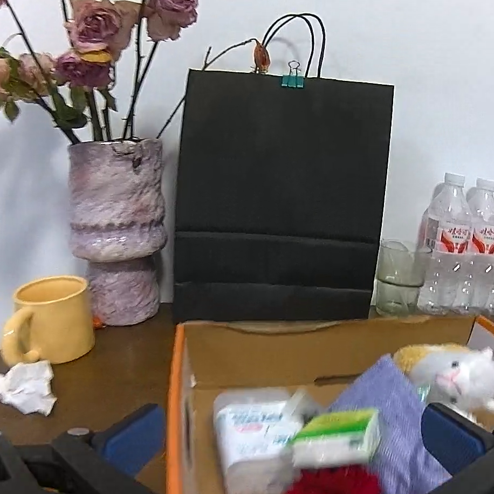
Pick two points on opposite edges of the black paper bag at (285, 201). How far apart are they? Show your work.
Real size ≈ 25.2 cm
Opposite edges: (177, 194), (382, 208)
Size in the image = √((382 − 177)² + (208 − 194)²) = 205 px
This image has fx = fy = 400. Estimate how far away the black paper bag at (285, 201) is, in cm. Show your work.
Depth = focal length × real size ÷ size in the image = 400 × 25.2 ÷ 205 = 49.2 cm
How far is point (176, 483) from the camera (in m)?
0.185
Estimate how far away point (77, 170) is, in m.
0.418
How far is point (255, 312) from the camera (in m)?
0.518
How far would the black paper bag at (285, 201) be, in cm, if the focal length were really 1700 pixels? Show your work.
Depth = focal length × real size ÷ size in the image = 1700 × 25.2 ÷ 205 = 209.0 cm
